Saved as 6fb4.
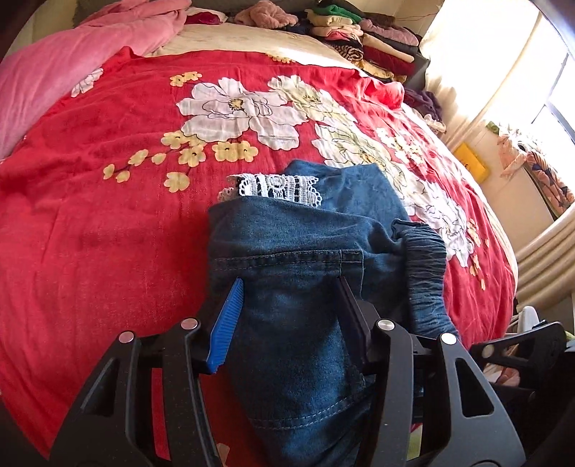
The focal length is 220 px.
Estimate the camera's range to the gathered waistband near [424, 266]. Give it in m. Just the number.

0.118

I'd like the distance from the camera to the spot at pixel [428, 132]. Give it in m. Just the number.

0.515

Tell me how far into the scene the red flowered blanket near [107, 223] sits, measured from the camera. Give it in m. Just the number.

0.132

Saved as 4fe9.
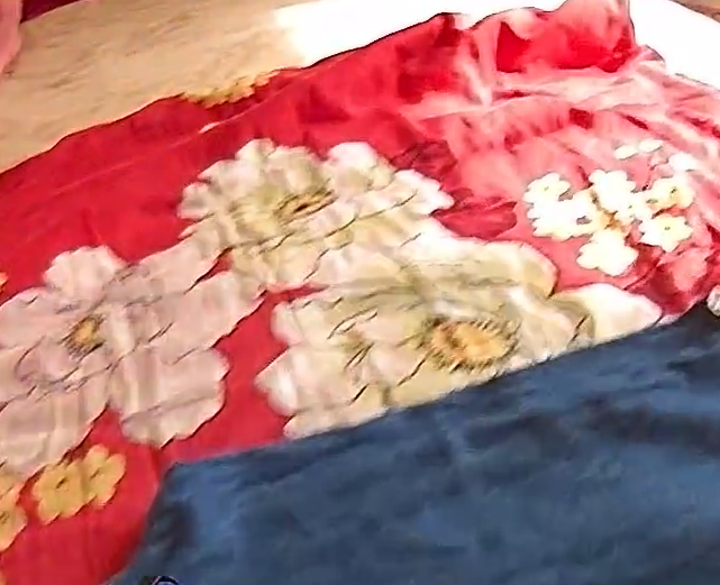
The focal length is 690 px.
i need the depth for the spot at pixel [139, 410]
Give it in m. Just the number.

0.297

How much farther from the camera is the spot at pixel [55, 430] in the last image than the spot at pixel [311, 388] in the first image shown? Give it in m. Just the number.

0.214

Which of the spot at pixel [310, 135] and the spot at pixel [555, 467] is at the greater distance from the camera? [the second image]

spot at pixel [310, 135]

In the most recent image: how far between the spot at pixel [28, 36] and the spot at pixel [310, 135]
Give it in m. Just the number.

1.115

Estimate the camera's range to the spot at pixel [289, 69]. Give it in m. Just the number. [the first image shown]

0.341

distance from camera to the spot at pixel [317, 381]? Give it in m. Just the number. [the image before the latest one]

0.086

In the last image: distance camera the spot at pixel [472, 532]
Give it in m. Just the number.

0.216

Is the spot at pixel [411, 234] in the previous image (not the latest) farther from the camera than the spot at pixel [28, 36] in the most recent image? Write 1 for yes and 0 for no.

0

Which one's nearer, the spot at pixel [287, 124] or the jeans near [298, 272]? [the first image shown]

jeans near [298, 272]

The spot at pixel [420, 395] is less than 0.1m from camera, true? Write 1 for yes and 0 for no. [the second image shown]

0

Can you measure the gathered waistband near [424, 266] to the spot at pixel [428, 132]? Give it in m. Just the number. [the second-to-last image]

0.605

